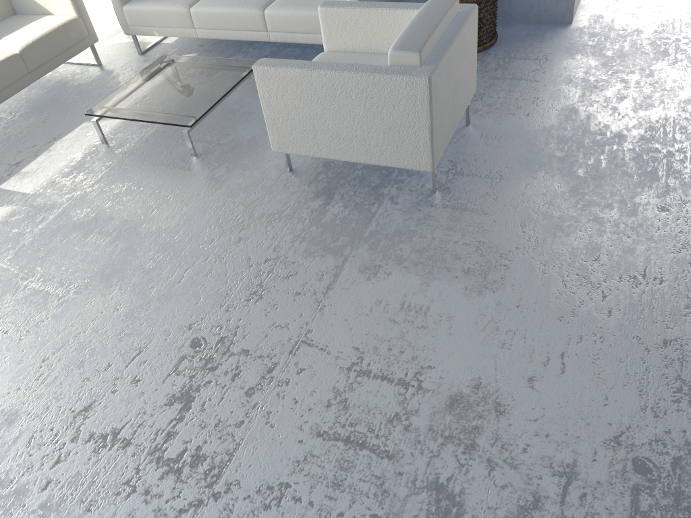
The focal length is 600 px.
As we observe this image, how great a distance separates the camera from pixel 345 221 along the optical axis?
2.65 metres

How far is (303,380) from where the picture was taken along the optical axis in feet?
6.70

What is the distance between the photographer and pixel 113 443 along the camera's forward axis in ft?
6.40

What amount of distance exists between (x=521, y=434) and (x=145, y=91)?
281 cm

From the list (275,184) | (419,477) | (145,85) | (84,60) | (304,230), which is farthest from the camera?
(84,60)

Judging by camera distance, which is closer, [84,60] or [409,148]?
[409,148]

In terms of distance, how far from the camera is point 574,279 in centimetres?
222

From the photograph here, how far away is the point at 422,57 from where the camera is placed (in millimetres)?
2346

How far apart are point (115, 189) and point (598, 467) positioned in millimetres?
2544

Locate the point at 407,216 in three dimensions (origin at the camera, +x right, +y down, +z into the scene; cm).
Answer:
(27, -18, 262)

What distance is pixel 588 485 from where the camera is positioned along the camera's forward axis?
65.1 inches

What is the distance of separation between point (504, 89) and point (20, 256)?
2629 millimetres

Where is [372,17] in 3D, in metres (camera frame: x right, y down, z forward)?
(0.13, -1.18, 2.91)

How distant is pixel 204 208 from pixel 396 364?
1322 mm

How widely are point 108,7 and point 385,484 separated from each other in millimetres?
5075

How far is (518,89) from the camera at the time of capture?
3.32 meters

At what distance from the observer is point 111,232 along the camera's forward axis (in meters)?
2.82

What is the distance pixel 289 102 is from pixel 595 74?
1.82m

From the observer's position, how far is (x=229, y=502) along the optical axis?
175cm

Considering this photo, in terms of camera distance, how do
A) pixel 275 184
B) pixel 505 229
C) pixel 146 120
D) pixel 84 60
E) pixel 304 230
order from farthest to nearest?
pixel 84 60
pixel 146 120
pixel 275 184
pixel 304 230
pixel 505 229

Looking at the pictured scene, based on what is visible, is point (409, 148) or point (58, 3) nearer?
point (409, 148)

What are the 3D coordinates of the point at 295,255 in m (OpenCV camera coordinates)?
(-0.21, -0.01, 2.52)

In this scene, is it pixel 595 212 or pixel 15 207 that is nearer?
pixel 595 212
